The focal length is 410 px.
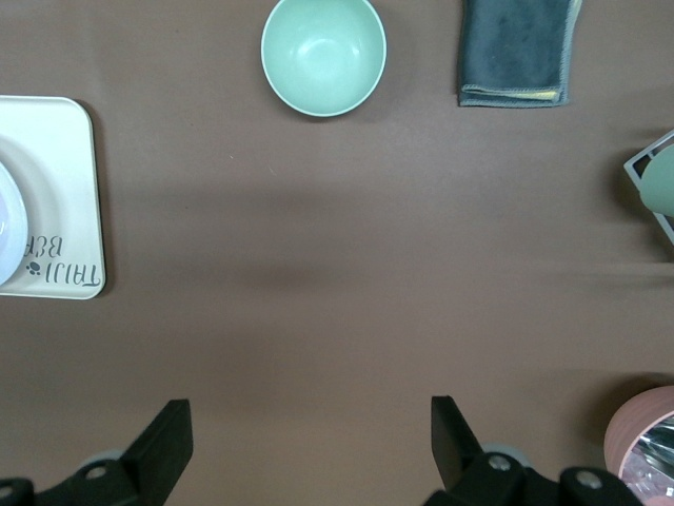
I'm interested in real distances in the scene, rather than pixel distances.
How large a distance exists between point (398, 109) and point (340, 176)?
10.7 cm

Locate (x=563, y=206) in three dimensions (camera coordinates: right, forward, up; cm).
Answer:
(27.7, 50.0, 6.0)

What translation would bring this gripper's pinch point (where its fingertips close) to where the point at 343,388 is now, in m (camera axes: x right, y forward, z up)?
(0.017, 0.410, -0.129)

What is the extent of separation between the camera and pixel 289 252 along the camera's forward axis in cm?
53.9

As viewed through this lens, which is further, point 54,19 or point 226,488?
point 226,488

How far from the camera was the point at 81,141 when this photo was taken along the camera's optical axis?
0.523 m

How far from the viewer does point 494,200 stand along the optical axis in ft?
1.657

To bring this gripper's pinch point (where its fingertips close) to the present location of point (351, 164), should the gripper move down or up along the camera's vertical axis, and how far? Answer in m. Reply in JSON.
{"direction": "up", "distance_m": 0.171}

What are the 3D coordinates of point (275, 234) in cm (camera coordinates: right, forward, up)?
(-8.4, 53.5, 2.6)

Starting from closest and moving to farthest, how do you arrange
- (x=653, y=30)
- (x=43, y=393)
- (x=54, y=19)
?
(x=653, y=30) < (x=54, y=19) < (x=43, y=393)

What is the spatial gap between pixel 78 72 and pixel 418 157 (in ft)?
1.445

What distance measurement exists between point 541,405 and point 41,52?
0.800 metres

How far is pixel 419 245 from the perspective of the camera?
0.524m

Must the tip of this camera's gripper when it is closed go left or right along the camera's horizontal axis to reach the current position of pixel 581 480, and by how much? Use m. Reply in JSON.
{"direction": "right", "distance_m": 0.068}

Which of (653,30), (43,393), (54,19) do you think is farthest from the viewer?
(43,393)

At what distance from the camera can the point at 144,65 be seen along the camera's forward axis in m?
0.501

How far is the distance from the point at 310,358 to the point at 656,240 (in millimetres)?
469

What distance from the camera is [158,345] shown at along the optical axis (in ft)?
1.907

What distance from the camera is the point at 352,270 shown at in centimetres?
53.7

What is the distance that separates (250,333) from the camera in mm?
567

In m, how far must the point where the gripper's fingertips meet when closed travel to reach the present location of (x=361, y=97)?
0.367

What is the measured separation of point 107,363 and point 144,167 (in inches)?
11.57

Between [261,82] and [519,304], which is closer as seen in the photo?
[261,82]

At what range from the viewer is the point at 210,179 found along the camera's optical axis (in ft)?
1.725

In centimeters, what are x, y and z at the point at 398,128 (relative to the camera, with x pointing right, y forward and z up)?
(7.2, 49.6, 15.4)

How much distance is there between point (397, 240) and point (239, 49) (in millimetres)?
304

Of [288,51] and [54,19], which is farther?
[54,19]
